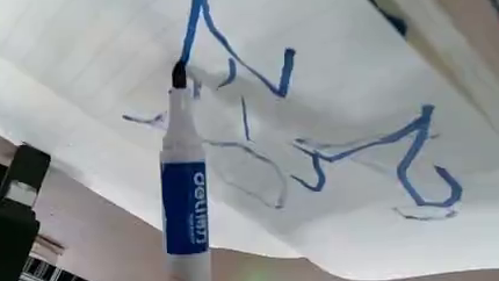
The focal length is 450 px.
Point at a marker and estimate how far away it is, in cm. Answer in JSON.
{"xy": [183, 156], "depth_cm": 13.2}
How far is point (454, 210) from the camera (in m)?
0.148
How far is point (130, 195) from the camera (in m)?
0.291
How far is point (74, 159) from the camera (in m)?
0.267
